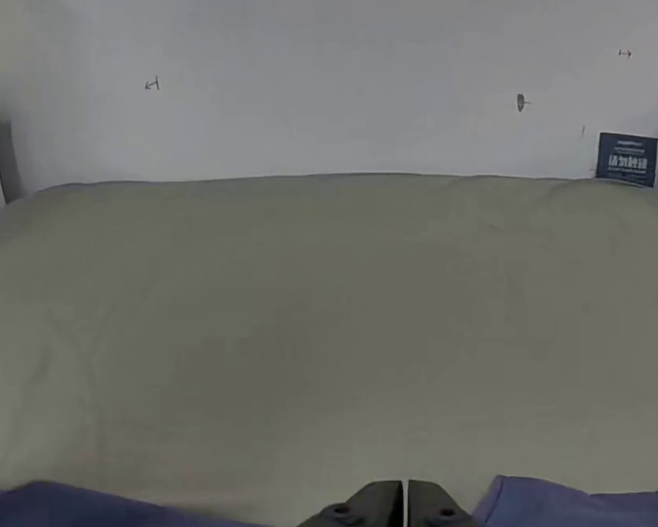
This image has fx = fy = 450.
Tell me: the point at (332, 364) or the point at (31, 160), which is nearer the camera?
The point at (332, 364)

Tell me: the point at (200, 417) or the point at (370, 317), which is nearer the camera?
The point at (200, 417)

Tell me: the point at (317, 413) or the point at (339, 1), which is nearer the camera?
The point at (317, 413)

Estimate the camera's range to the point at (290, 178). Round it. Spell it out.
One hundred ten centimetres

